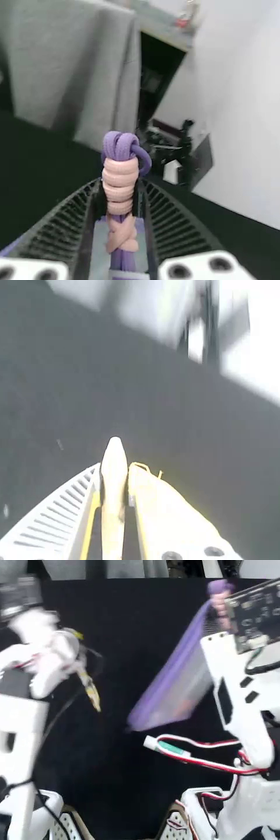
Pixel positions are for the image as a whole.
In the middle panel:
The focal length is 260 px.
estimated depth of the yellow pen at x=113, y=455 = 13 centimeters
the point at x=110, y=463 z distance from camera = 13 centimeters
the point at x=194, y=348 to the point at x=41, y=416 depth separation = 101 centimeters
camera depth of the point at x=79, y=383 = 34 centimeters
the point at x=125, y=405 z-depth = 36 centimeters
